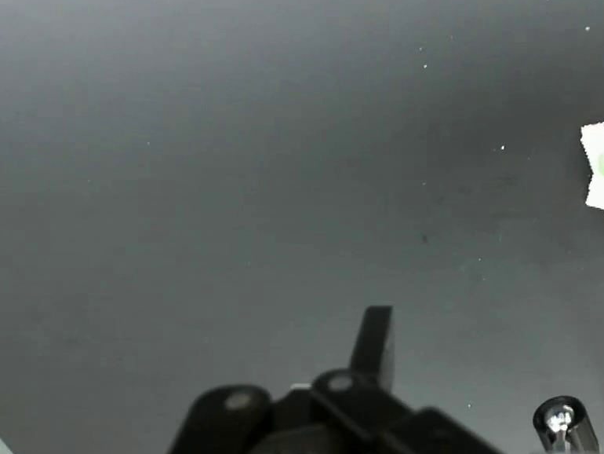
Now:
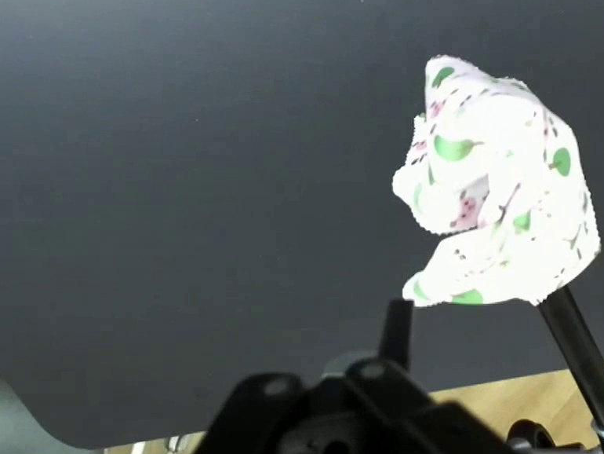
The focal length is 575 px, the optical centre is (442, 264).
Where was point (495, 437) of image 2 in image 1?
on the gripper
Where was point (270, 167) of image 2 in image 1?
[317, 308]
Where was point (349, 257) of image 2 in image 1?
hidden
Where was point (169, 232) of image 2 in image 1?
[209, 352]
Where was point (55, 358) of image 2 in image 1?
[76, 445]
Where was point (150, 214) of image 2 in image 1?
[192, 335]
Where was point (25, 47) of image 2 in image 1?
[86, 191]
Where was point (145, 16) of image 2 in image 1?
[214, 177]
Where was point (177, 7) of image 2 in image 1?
[247, 174]
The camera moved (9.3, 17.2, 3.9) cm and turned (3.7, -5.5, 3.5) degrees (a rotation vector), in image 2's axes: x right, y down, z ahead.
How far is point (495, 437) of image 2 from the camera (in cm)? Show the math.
Same point in image 1: it moves with the camera, so can't triangulate
Estimated depth ≈ 9.2 cm
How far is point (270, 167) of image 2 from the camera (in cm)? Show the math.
Same point in image 1: (317, 308)
Lens distortion: small
With the camera's turn undone = (317, 308) rotated by (-3.7, 5.5, -3.5) degrees = (377, 350)
Parallax in y = 350 − 167 = 183 px
Pixels from centre = 350 − 264 = 86 px
Depth = (focal length × move down − pixels from centre × move ahead) ÷ parallax = (575 × 17.2 − 86 × 3.9) ÷ 183 = (9890 − 335.4) ÷ 183 = 9554.6 ÷ 183 = 52.2 cm
